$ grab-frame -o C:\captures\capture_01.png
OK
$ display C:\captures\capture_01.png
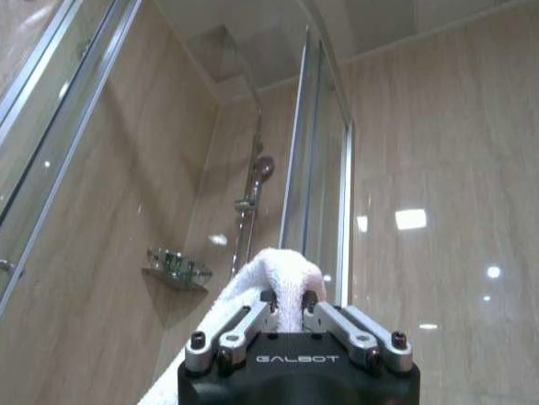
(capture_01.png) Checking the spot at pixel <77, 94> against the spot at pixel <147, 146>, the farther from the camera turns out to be the spot at pixel <147, 146>.
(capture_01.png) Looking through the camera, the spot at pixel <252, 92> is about 5.4 feet away.
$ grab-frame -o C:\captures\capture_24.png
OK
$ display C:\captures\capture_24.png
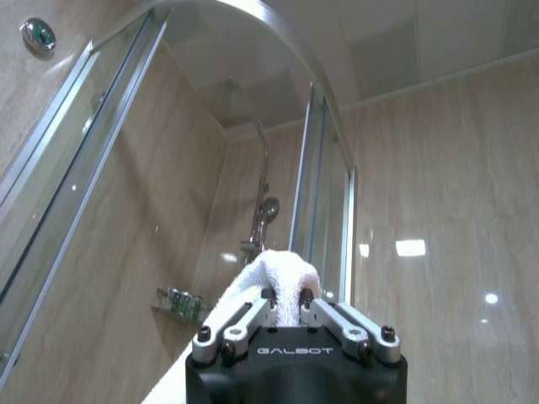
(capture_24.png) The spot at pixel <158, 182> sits 4.5 feet from the camera.
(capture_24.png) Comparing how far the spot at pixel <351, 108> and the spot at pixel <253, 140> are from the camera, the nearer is the spot at pixel <351, 108>.
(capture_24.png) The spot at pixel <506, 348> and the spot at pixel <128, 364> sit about 4.5 feet from each other.
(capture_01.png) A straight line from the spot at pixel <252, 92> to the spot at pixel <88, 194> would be 2.9 feet long.
